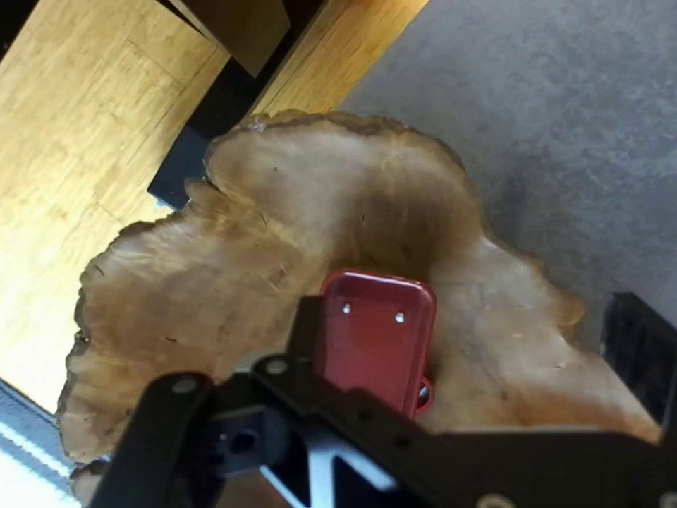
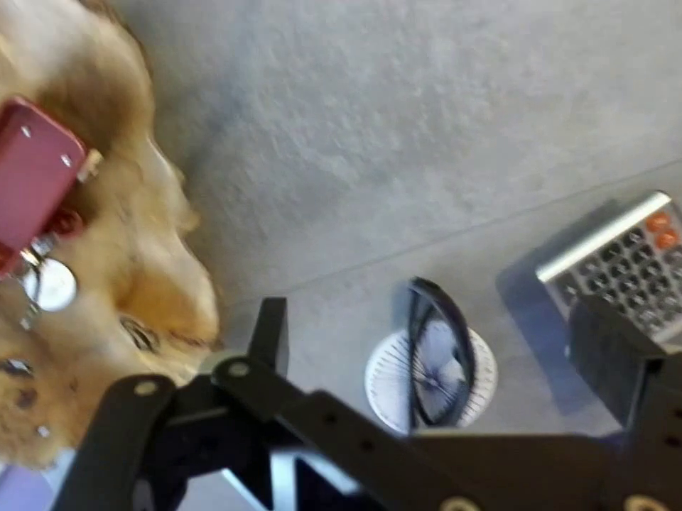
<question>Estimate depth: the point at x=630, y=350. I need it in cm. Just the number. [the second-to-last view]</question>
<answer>14.1</answer>
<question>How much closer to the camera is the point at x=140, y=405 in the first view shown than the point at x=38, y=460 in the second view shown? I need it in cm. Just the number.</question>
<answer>24.1</answer>
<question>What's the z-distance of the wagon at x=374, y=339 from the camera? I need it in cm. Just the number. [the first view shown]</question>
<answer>23.5</answer>
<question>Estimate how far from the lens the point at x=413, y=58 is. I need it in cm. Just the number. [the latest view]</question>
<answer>34.1</answer>
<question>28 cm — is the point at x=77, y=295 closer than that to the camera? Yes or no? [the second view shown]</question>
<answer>No</answer>
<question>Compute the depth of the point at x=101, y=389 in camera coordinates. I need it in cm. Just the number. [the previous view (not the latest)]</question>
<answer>24.4</answer>
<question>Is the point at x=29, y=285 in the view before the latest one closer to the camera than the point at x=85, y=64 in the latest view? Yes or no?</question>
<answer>No</answer>
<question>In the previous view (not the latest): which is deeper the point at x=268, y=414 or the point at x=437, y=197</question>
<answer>point at x=437, y=197</answer>
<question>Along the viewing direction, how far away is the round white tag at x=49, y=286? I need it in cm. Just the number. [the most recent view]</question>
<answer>35.0</answer>
